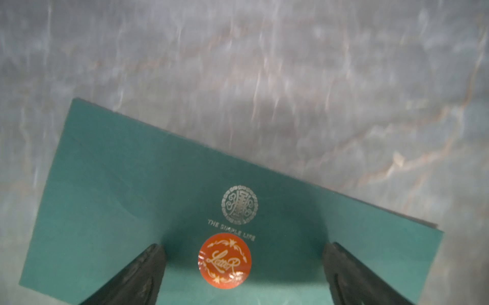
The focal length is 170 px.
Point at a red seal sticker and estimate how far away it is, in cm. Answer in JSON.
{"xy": [225, 255], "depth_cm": 9.1}
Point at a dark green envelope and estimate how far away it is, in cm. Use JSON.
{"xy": [138, 184], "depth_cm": 9.6}
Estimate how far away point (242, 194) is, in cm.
9.4
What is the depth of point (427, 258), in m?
0.09
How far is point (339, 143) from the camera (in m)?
0.09
